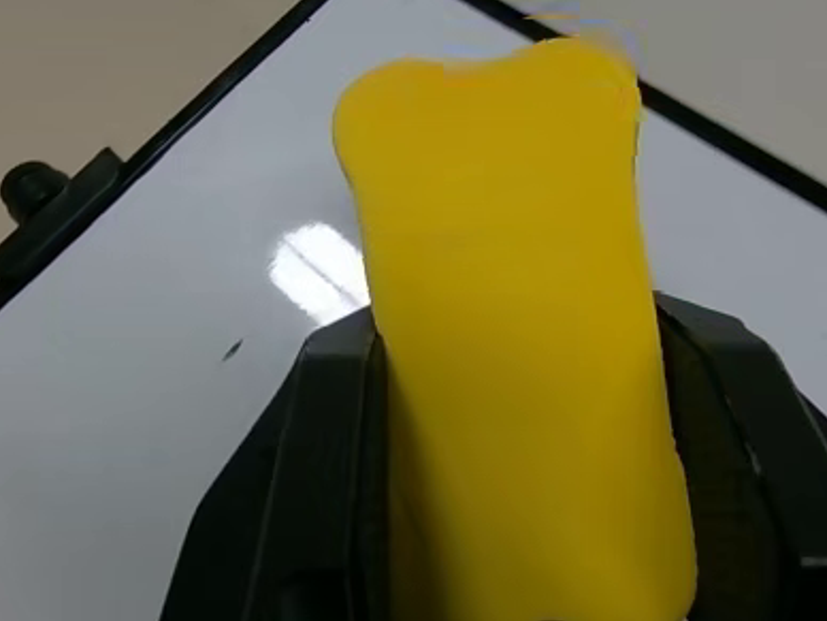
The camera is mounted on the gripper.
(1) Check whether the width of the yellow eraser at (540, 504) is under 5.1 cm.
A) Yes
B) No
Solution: A
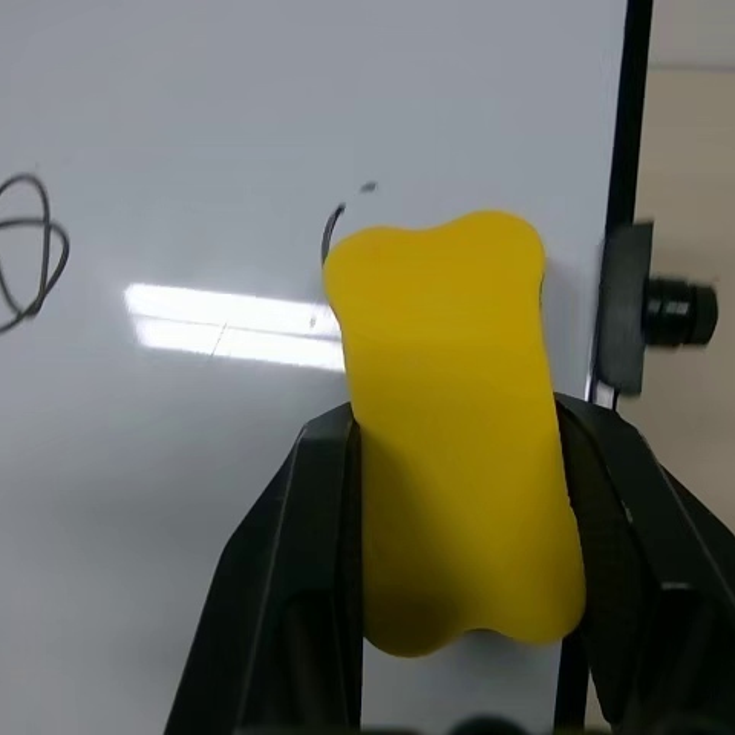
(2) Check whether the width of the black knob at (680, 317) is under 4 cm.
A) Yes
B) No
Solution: A
